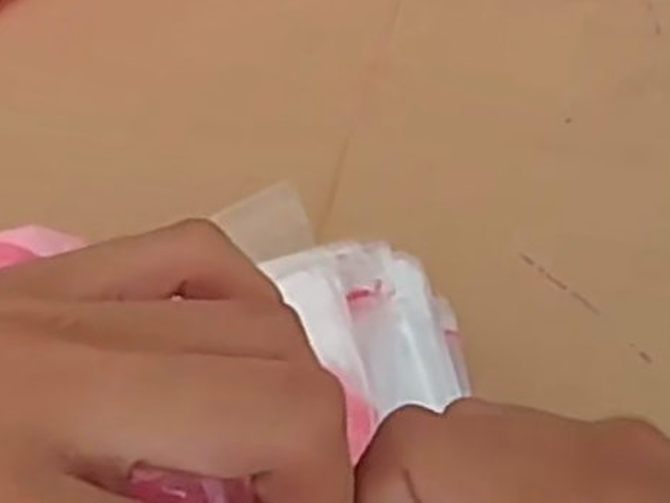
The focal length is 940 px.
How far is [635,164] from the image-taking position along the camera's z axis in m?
0.371

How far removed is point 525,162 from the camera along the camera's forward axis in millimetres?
382

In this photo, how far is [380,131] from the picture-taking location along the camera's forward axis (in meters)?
0.403

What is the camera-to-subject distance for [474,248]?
35.9 centimetres

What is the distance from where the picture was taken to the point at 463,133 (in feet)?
1.302

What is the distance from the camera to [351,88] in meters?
0.421

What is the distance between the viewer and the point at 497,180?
0.379m

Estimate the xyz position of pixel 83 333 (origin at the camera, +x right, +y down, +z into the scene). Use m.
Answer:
(-0.039, 0.012, 0.174)

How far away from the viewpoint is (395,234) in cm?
37.0

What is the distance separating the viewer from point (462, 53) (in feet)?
1.395
